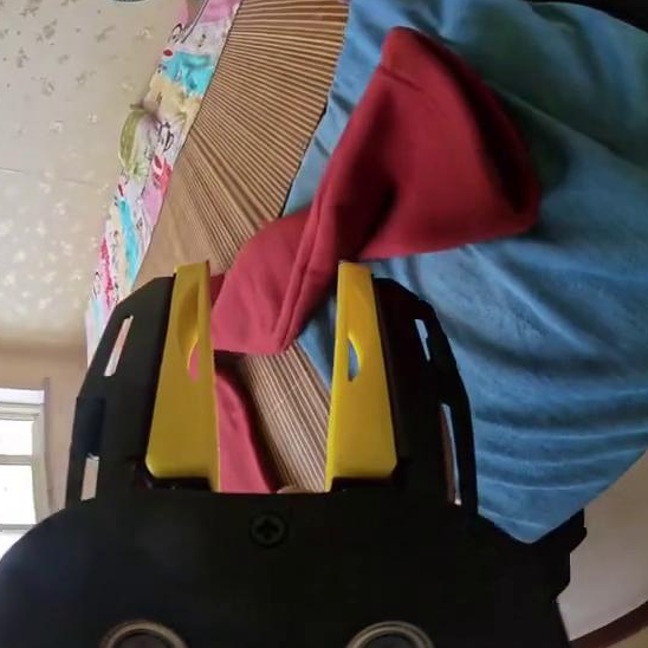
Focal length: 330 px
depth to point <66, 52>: 107.1 cm
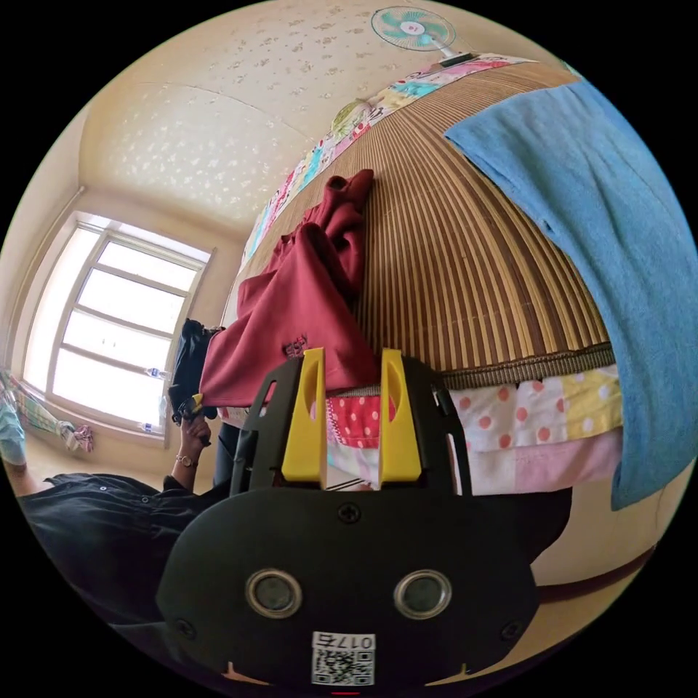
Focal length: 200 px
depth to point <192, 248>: 211.5 cm
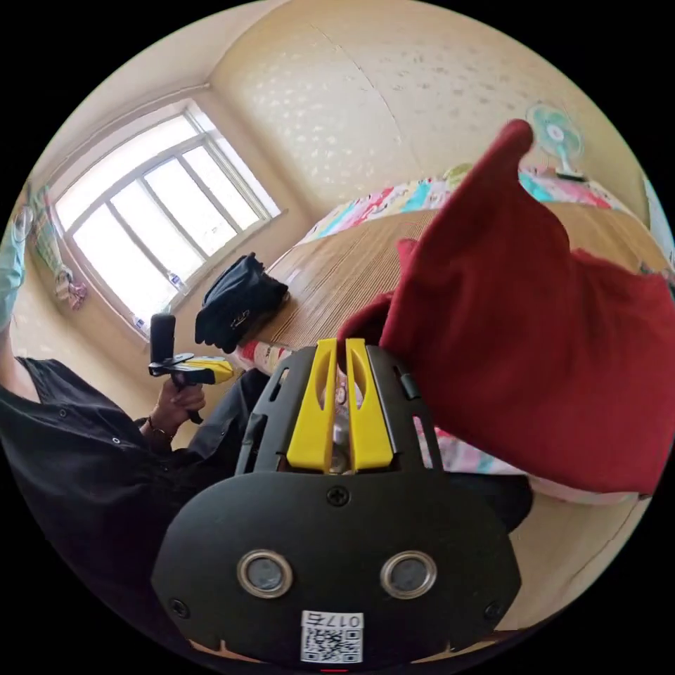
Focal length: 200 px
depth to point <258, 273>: 98.5 cm
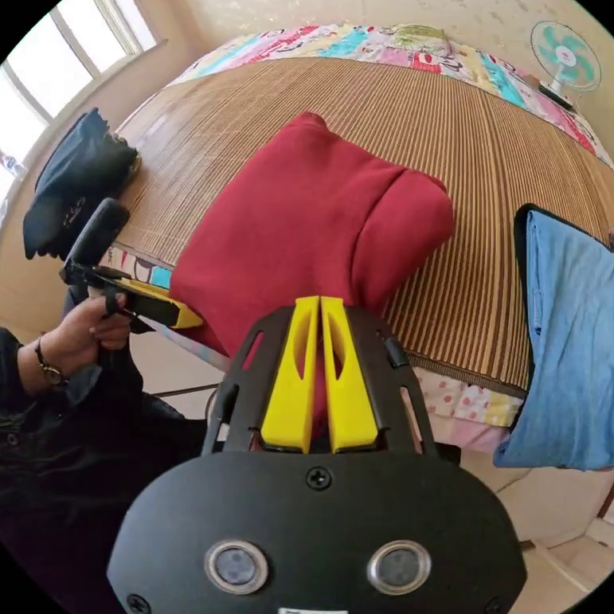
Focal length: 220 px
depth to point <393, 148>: 43.1 cm
